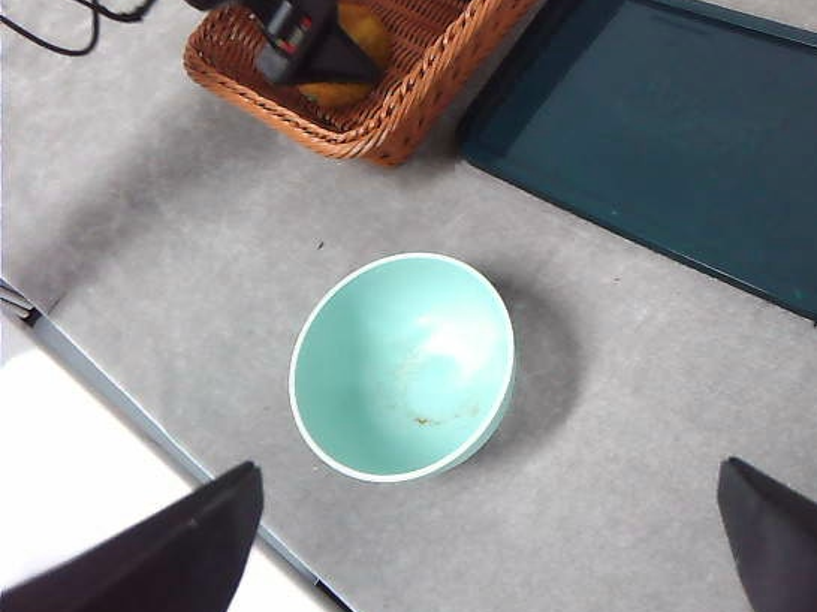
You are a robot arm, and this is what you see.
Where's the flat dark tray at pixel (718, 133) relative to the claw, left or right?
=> Right, that's it.
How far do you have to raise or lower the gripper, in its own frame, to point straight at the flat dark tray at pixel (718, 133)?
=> Move 0.030 meters up.
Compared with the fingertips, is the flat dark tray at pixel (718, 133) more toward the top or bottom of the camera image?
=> The flat dark tray at pixel (718, 133) is closer to the top edge than the fingertips.
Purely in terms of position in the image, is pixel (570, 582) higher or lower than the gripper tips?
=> In the image, pixel (570, 582) appears lower than the gripper tips.
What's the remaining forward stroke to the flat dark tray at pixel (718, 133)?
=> Still 0.303 meters.
